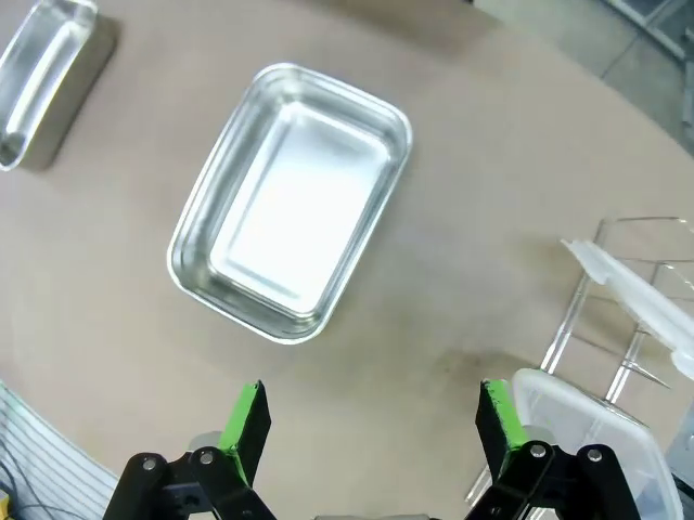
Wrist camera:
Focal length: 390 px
Measured from the camera, point (664, 280) is 301 mm away.
The camera depth at point (535, 64) is 305 mm.
Point (206, 349) appears at a camera distance of 326 mm.
In this image, the depth of point (440, 421) is roughly 318 mm.
The camera sees point (144, 133) at a depth of 322 mm.
